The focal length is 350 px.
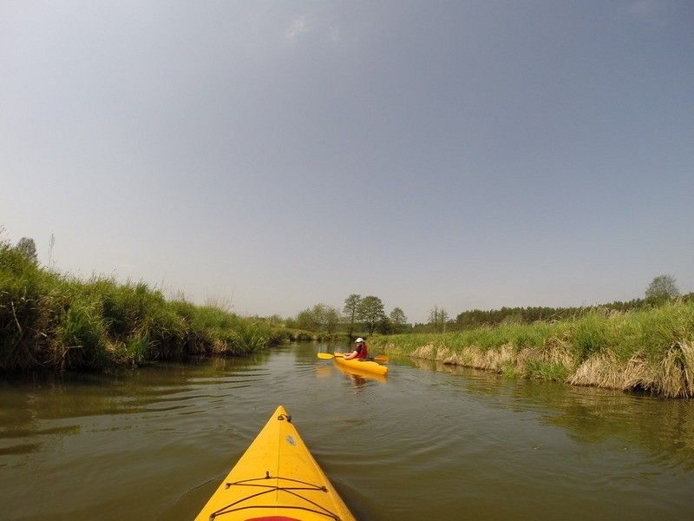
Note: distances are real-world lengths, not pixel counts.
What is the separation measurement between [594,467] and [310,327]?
5007cm

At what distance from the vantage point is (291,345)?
29.5 meters

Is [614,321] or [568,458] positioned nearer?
[568,458]

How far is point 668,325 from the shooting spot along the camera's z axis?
24.0 feet

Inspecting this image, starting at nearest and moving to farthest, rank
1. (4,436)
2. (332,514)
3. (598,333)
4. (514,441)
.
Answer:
(332,514)
(4,436)
(514,441)
(598,333)

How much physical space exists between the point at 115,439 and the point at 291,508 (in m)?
3.09

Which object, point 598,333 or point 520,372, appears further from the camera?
point 520,372

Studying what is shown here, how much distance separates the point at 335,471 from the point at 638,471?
3279mm

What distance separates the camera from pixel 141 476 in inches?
127

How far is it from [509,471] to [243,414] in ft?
13.0

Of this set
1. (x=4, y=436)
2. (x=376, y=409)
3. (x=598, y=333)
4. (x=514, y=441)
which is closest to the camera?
(x=4, y=436)

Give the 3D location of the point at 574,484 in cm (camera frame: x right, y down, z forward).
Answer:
(227, 223, 346)

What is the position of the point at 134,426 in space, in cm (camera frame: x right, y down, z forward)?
(-278, 217, 454)

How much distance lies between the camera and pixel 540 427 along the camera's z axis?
5.44 metres

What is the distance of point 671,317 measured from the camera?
7.47 metres

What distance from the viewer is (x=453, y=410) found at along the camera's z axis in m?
6.65

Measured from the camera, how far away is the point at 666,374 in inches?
280

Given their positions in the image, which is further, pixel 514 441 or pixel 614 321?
pixel 614 321

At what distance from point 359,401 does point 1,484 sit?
5809mm

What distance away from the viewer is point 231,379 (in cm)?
883

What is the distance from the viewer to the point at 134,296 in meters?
9.66

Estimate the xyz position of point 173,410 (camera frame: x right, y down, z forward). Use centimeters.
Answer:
(-275, 236, 549)

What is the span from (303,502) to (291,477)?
0.39 meters
